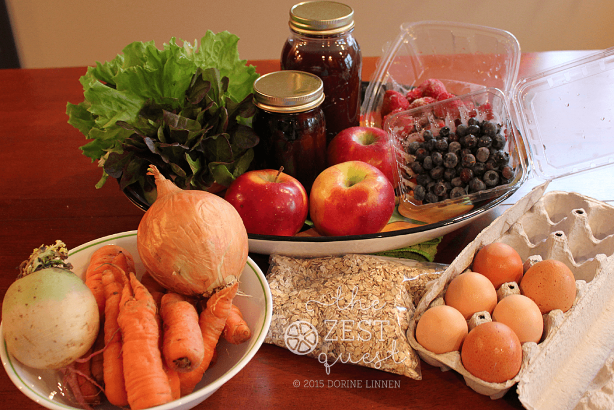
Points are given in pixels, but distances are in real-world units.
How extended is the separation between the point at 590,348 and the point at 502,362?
0.19 meters

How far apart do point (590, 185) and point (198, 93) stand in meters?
0.78

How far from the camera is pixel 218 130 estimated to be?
784 millimetres

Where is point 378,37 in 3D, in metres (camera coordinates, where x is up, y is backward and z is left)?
(0.86, -2.31, -0.37)

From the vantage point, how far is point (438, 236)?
76cm

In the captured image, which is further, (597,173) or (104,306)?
(597,173)

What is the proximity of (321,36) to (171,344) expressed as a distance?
1.97ft

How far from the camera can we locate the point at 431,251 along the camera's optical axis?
76 centimetres

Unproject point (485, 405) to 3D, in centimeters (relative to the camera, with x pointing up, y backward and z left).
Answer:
(-24, -55, -22)

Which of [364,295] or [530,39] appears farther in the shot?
[530,39]

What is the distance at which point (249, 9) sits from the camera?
2234 millimetres

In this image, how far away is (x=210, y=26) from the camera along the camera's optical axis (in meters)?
2.29

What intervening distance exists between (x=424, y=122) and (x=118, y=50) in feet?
6.61

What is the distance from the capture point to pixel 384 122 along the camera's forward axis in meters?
0.92

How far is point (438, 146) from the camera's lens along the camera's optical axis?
820 millimetres

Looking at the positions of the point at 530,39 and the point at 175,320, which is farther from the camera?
the point at 530,39

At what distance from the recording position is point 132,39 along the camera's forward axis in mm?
2354

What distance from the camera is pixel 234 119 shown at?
80cm

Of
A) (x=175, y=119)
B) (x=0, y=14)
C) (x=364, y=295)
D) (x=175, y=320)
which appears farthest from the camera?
(x=0, y=14)

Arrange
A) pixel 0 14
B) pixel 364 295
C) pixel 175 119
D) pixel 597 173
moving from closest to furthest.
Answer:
pixel 364 295, pixel 175 119, pixel 597 173, pixel 0 14

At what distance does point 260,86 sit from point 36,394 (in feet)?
1.78

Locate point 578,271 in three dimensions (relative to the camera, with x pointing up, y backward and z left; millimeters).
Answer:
(-98, -668, -404)

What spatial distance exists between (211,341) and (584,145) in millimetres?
753
